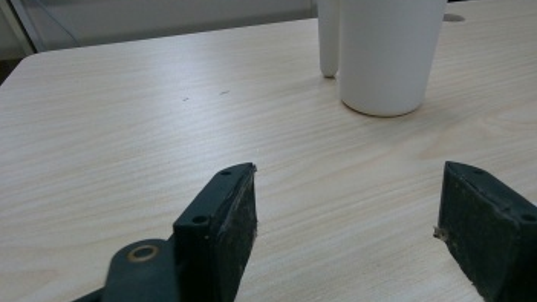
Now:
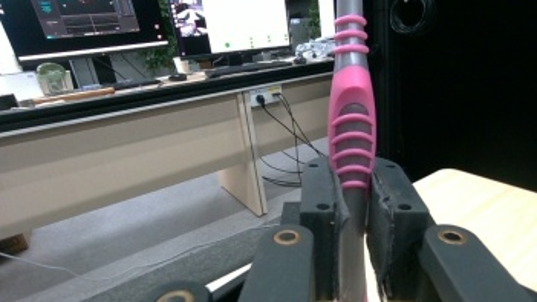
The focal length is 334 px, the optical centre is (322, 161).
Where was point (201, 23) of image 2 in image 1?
out of view
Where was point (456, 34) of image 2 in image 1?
out of view
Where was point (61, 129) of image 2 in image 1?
out of view
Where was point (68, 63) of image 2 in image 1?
out of view
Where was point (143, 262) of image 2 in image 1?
hidden
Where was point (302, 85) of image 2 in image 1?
out of view
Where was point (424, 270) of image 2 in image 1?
on the gripper
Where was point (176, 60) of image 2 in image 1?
out of view
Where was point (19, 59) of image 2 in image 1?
out of view
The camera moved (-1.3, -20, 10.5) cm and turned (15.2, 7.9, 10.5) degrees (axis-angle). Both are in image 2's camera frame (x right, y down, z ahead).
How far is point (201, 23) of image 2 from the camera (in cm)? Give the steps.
Same point in image 1: out of view, so can't triangulate
Depth by eye ≈ 156.2 cm
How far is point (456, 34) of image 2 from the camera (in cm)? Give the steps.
Same point in image 1: out of view, so can't triangulate
Depth by eye ≈ 110.5 cm
